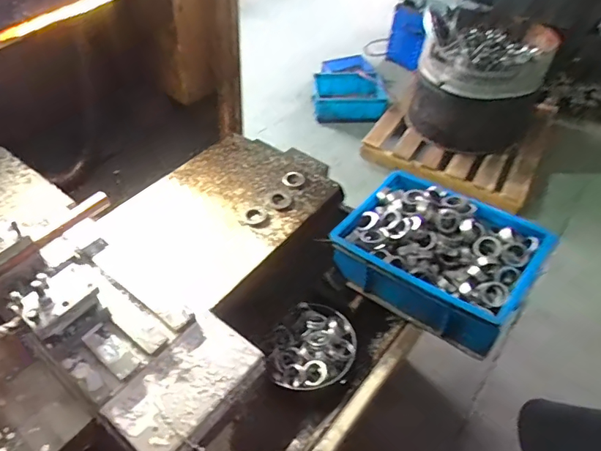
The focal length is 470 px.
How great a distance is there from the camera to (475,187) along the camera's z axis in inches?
85.67

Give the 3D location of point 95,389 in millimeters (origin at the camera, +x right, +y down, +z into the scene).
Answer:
(-269, 215, 595)

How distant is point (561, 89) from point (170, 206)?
233.2 centimetres

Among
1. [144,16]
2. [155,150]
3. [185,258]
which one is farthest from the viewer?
[155,150]

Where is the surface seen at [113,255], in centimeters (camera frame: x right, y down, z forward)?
(-36.7, 5.8, 89.3)

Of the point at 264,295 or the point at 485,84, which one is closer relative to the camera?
the point at 264,295

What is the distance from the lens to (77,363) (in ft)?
2.036

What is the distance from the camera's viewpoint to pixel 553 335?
1825mm

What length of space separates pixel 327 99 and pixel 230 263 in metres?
1.806

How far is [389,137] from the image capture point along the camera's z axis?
2.443 meters

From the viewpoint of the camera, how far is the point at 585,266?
1.735m

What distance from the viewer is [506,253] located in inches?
35.21

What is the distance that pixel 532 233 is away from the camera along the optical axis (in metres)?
0.905

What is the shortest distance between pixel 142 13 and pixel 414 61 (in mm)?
1746

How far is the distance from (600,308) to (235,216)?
160.6 cm

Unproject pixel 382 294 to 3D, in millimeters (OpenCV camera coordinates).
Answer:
(161, 137, 941)

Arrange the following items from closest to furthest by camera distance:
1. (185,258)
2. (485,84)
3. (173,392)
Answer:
(173,392) < (185,258) < (485,84)

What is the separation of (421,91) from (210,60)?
4.437 ft

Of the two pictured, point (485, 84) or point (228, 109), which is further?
point (485, 84)

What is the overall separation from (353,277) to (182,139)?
26.11 inches

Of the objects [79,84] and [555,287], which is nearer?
[79,84]

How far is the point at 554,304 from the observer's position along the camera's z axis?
77.53 inches

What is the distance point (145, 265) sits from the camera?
894 millimetres
